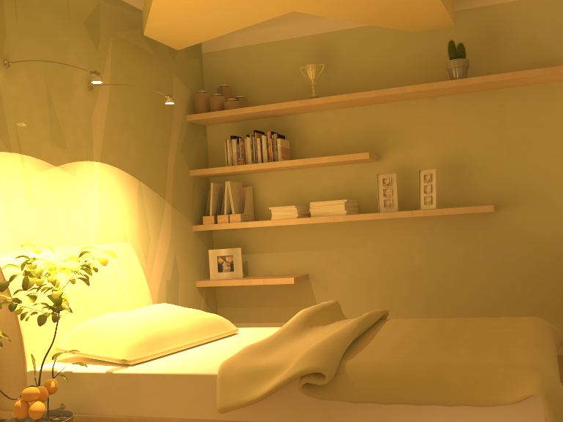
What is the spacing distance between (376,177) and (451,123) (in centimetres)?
62

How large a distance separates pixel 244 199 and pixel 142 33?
1373mm

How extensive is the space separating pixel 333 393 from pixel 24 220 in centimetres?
179

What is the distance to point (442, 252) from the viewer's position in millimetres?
4331

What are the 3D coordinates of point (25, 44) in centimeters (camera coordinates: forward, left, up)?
(326, 127, 83)

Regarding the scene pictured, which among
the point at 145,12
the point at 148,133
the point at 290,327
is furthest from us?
the point at 148,133

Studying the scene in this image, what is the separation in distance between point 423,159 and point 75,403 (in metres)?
2.70

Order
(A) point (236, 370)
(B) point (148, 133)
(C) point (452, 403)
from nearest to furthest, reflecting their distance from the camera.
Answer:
(C) point (452, 403) < (A) point (236, 370) < (B) point (148, 133)

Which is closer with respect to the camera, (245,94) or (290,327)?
(290,327)

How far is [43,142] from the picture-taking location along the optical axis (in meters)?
3.33

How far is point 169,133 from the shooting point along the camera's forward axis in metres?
4.47

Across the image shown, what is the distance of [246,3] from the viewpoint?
138 inches

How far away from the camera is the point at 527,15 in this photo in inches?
162

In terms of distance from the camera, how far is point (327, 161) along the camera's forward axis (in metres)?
4.31

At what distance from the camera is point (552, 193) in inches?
160

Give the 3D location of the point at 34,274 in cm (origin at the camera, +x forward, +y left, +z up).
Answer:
(264, 99, -26)

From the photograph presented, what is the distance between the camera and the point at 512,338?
8.44ft

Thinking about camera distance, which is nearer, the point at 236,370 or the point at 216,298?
the point at 236,370

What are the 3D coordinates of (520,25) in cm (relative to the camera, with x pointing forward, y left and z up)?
(414, -155, 121)

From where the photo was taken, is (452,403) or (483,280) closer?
(452,403)

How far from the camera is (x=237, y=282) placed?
456cm

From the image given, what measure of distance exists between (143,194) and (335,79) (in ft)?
5.18

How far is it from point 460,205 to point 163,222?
6.49 ft
